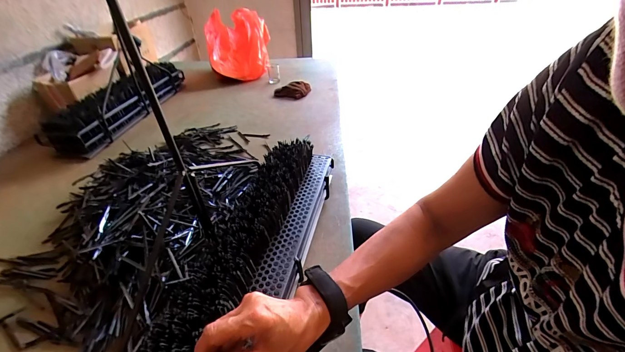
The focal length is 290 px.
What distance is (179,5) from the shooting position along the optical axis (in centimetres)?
148.0

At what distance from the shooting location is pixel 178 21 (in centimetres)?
151.3

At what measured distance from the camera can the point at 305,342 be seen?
0.282m

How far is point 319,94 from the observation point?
3.808 ft

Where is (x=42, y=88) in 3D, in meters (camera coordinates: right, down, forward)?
(-0.841, -0.272, 0.888)

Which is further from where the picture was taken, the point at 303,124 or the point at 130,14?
the point at 130,14

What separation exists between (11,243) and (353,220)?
732mm

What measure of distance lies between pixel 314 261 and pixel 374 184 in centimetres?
104.1

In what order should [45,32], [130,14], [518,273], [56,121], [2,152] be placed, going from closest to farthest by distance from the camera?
[518,273], [56,121], [2,152], [45,32], [130,14]

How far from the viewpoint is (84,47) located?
1.021 metres

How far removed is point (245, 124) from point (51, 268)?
584 millimetres

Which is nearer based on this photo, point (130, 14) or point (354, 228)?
point (354, 228)

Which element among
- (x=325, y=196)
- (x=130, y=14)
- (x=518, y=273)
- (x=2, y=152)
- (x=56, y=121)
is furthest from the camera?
(x=130, y=14)

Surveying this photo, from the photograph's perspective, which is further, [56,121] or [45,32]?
[45,32]

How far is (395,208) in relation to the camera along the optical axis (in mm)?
1393

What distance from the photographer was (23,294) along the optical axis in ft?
1.623

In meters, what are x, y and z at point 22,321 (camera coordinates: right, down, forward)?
(-0.466, 0.234, 0.458)

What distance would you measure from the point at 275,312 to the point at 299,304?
0.042 m

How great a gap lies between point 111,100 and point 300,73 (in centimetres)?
71.6

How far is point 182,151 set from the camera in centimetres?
79.6

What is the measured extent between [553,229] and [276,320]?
25.8cm

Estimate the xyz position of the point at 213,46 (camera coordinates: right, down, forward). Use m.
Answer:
(-0.387, -0.508, 1.118)

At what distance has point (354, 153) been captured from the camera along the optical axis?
1.727 meters
